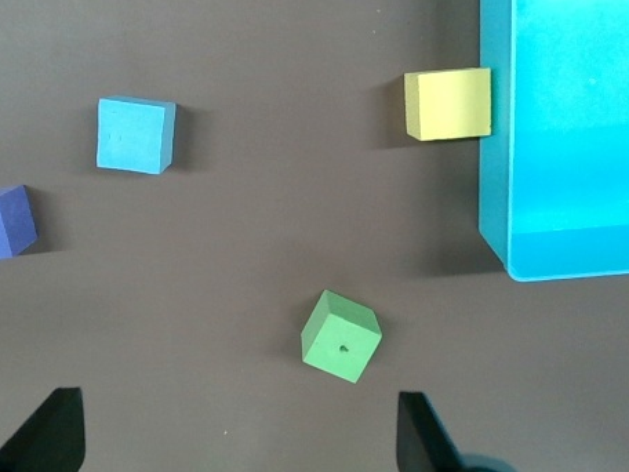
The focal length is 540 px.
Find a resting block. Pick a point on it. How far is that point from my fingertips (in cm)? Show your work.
Where the fingertips would meet: pixel (245, 403), depth ≈ 16.4 cm
Resting block: pixel (342, 331), depth ≈ 53.3 cm
Ahead = object depth − fingertip depth = 53.3 − 16.4 = 36.9 cm
Right of the fingertips ≈ 7.3 cm
Down from the fingertips ≈ 6.3 cm
Straight-line distance = √(ahead² + right² + down²) = √(36.9² + 7.3² + 6.3²) = 38.1 cm
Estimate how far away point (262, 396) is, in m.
0.620
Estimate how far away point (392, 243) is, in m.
0.571
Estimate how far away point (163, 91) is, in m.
0.532
